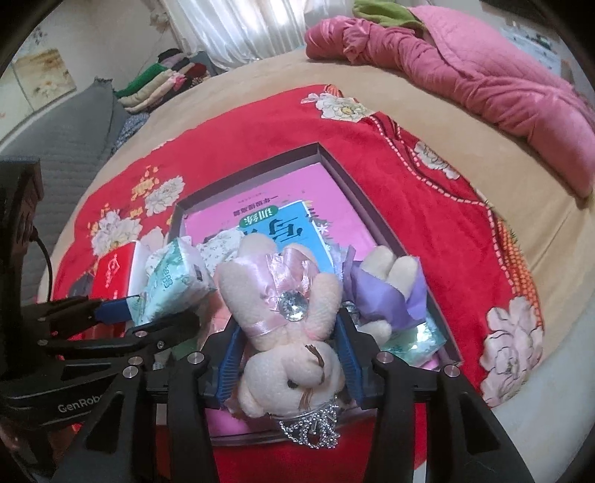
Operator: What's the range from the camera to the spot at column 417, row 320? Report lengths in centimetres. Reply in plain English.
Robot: 11 centimetres from the camera.
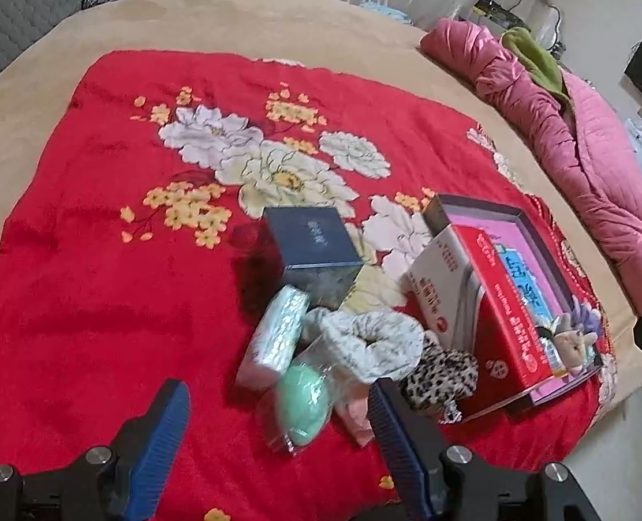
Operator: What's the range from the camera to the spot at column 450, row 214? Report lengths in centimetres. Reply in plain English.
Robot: 49 centimetres from the camera.
